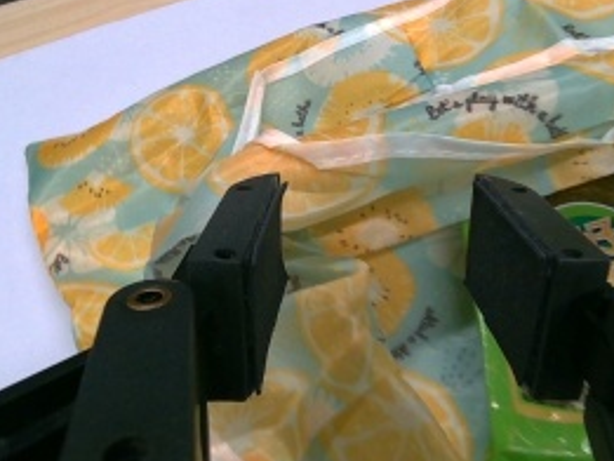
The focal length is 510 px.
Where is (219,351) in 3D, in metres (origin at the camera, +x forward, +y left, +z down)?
(0.083, 0.014, 0.019)

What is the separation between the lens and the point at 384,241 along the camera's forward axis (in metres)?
0.19

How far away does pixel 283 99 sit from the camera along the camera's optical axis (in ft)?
0.76

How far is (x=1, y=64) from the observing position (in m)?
0.31

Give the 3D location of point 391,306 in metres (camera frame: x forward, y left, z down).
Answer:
(0.202, -0.034, 0.030)

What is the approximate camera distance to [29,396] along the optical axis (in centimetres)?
7.0

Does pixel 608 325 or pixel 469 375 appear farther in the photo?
pixel 469 375

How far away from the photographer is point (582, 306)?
3.04 inches

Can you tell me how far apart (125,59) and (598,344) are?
0.968ft

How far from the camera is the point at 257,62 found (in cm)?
24.7

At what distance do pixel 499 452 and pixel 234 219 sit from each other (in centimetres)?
11.9

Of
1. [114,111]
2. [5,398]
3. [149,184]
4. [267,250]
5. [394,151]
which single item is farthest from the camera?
[114,111]

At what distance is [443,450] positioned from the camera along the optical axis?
14.9 cm

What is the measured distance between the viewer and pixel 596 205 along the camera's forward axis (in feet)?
0.65

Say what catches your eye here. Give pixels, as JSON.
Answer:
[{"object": "bag", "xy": [434, 85]}]

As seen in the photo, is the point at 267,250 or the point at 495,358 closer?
the point at 267,250

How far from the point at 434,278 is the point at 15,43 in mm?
314

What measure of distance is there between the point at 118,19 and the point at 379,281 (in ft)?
0.84
